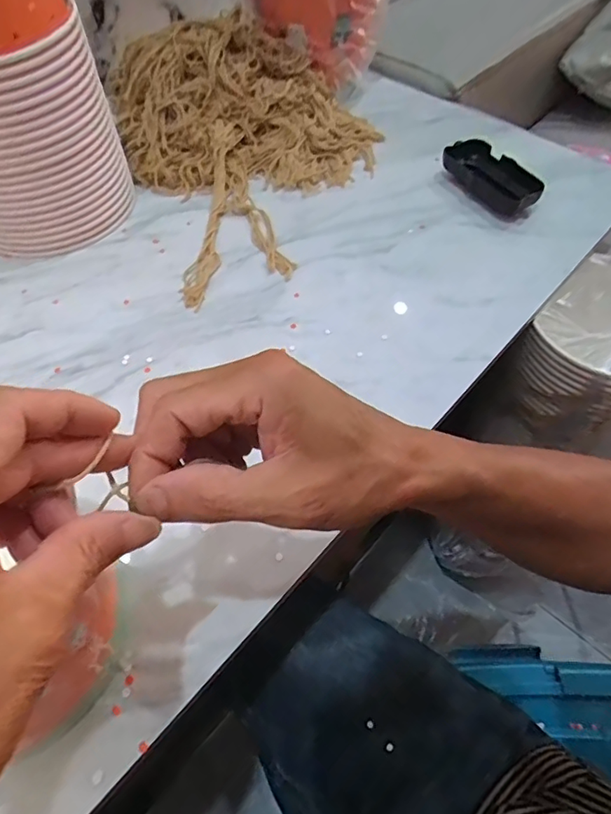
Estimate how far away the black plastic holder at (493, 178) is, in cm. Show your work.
Edges: (445, 147), (528, 209)
Real size ≈ 10.8 cm
Apparent size = sqrt((528 - 445)^2 + (209 - 147)^2) = 104 px
Focal length ≈ 520 px
Distance from the camera = focal length * real size / apparent size = 520 * 10.8 / 104 = 54.0 cm
